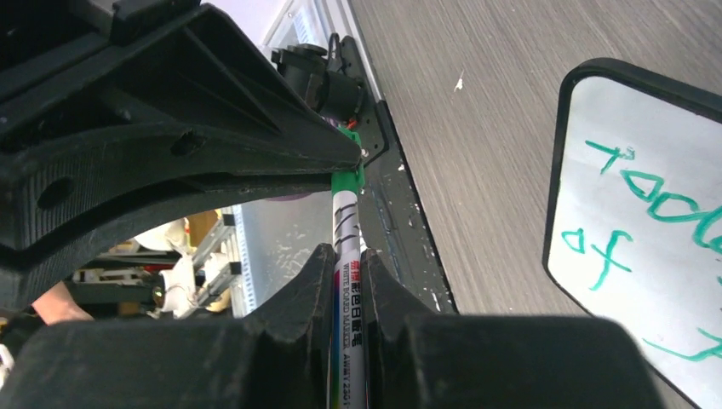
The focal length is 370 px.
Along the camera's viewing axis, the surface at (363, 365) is 10.1 centimetres out.
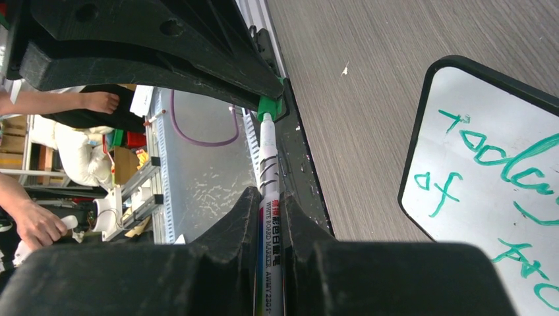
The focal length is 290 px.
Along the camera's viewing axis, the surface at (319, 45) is 46.9 centimetres out.
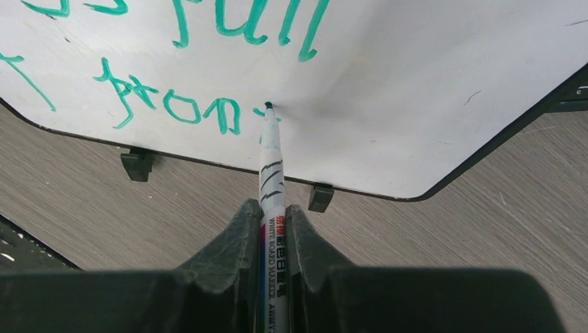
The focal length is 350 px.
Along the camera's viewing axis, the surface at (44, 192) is 29.9 centimetres out.
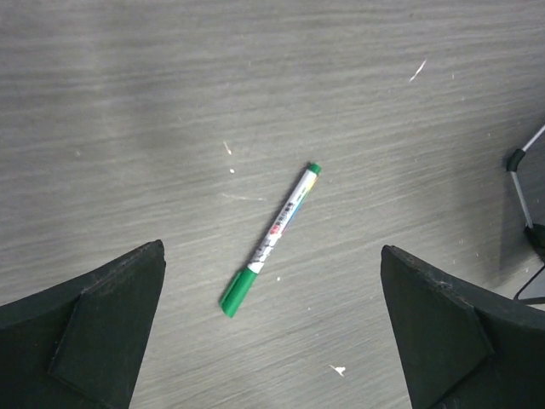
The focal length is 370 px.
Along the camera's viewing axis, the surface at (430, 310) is 10.0 centimetres out.
